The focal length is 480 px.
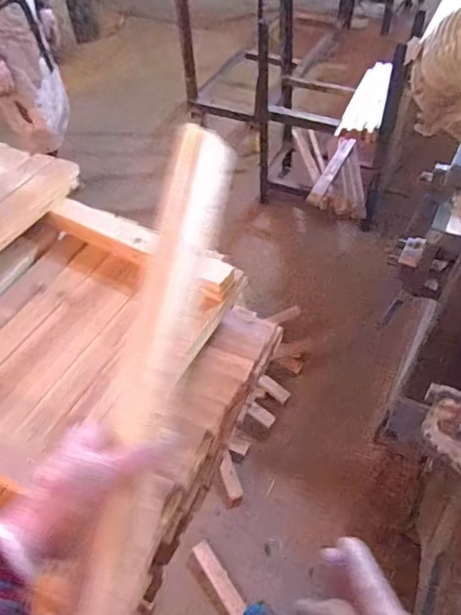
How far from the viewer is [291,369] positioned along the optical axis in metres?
1.693

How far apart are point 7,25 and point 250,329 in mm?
1671

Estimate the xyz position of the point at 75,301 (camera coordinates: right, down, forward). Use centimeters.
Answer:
(-23.3, -0.9, 72.4)

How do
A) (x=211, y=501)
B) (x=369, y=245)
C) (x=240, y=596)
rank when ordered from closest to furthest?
(x=240, y=596) → (x=211, y=501) → (x=369, y=245)

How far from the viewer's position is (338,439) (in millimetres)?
1483

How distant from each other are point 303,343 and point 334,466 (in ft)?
1.487

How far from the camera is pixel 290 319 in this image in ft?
5.991

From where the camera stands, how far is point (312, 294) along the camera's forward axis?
2135 millimetres

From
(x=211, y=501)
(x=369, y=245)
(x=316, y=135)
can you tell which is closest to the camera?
(x=211, y=501)

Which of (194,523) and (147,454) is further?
(194,523)

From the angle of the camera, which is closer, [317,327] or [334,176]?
[317,327]

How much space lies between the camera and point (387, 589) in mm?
356

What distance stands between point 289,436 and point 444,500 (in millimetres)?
599

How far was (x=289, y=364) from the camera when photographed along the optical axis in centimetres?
169.0

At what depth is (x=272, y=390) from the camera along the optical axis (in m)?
1.632

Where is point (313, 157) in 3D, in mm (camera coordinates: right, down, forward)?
(406, -728, 2364)

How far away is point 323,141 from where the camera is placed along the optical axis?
2.359 m

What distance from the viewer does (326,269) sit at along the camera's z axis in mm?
2159

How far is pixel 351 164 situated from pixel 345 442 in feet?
4.398

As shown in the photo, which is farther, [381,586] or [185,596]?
[185,596]

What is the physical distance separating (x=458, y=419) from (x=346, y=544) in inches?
12.12

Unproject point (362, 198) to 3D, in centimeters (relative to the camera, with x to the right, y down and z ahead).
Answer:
(60.0, -48.9, 217.4)

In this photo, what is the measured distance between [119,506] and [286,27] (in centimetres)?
231.2
